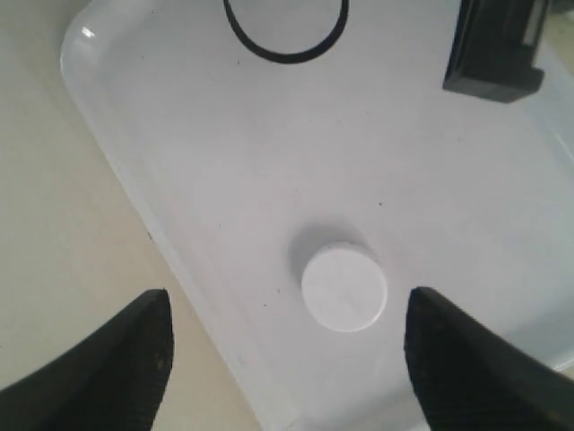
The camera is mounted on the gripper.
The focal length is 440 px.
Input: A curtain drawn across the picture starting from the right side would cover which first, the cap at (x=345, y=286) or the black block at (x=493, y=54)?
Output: the black block
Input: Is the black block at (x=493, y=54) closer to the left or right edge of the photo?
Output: right
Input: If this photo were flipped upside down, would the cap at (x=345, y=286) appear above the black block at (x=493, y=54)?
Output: yes
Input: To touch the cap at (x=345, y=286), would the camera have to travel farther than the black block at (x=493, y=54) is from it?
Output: yes
